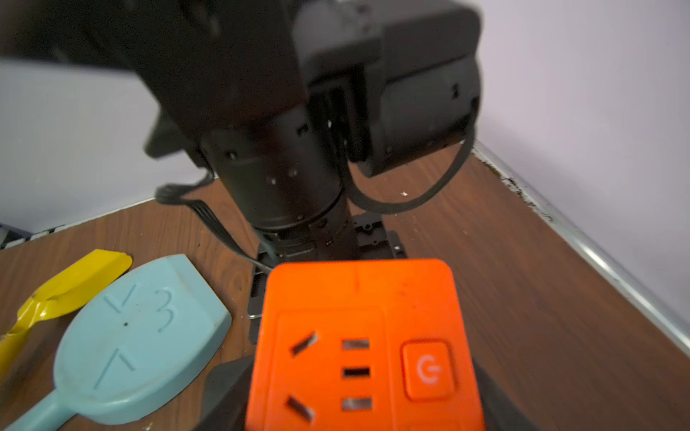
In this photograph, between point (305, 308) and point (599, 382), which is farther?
point (599, 382)

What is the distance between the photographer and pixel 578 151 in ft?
0.92

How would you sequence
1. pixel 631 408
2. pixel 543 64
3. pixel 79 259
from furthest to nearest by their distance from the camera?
pixel 79 259 → pixel 543 64 → pixel 631 408

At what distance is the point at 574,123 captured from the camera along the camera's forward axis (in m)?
0.28

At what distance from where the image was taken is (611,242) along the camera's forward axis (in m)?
0.27

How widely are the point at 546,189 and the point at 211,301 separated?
1.422ft

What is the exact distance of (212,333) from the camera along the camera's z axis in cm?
23.4

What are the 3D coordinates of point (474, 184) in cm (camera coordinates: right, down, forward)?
(18.7, -4.6, 36.6)

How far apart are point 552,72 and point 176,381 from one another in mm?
490

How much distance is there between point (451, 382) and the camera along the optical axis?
0.182 ft

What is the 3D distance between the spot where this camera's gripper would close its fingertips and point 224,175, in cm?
8.9

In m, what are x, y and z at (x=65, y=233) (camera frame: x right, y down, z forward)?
(-0.413, 0.023, 0.348)

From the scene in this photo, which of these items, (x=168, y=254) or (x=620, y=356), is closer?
(x=620, y=356)

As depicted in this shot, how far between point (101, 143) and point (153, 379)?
35.6cm

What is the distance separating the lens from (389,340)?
0.06m

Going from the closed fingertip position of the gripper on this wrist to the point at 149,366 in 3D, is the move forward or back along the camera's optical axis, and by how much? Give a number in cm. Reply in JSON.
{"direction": "forward", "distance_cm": 11.9}

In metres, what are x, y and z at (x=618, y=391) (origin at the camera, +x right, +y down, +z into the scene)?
(0.229, 0.140, 0.206)

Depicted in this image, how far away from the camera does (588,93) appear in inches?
9.99

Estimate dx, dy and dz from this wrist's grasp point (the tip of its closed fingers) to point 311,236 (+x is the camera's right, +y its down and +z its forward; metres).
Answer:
(-0.022, -0.041, 0.039)

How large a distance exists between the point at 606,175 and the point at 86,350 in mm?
547

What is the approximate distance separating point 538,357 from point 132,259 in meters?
0.47

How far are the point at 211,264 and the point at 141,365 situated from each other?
0.364ft

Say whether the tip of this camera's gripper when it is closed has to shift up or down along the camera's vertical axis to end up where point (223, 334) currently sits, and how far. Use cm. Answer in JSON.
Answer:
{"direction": "down", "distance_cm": 6.2}

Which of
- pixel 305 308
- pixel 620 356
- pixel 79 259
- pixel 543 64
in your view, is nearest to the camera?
pixel 305 308

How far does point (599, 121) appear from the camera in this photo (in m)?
0.25

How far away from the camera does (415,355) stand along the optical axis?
0.06 m
